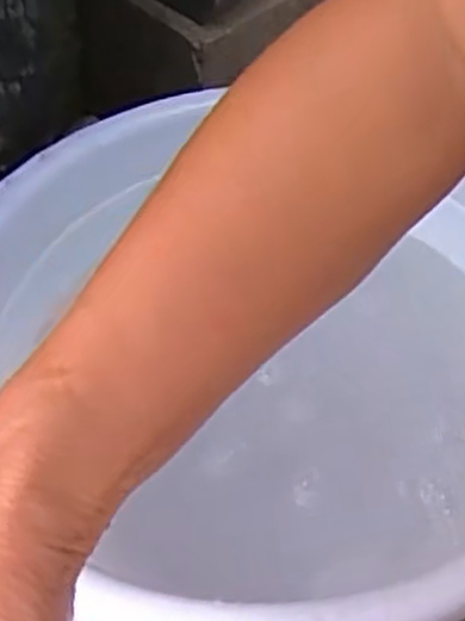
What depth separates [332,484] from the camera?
1.659 ft

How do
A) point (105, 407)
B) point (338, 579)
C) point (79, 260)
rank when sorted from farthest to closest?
1. point (79, 260)
2. point (338, 579)
3. point (105, 407)

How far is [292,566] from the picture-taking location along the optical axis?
1.588ft

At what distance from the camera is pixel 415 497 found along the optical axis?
0.501m

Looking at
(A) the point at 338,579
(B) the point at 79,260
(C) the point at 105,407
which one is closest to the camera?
(C) the point at 105,407

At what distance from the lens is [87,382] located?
0.223 meters

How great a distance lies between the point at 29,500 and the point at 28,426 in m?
0.017

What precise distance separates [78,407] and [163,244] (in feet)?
0.164

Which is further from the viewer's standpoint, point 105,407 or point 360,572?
point 360,572

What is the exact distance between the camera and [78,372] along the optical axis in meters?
0.223

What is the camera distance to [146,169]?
58.0 centimetres

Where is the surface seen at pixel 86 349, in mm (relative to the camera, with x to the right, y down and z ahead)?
(-37, 10, 226)

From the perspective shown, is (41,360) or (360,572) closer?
(41,360)

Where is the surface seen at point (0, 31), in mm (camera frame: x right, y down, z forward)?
(-136, -165, 509)

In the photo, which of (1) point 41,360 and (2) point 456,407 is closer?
(1) point 41,360

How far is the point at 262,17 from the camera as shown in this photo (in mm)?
608

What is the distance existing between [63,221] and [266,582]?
25.2 cm

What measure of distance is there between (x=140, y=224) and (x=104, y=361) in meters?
0.043

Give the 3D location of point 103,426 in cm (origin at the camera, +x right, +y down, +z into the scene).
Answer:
(-3.2, 2.9, 22.4)

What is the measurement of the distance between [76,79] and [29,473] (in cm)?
57.3

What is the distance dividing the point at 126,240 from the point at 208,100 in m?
0.373

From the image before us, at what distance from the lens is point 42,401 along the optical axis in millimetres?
218

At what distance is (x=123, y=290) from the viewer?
9.21 inches
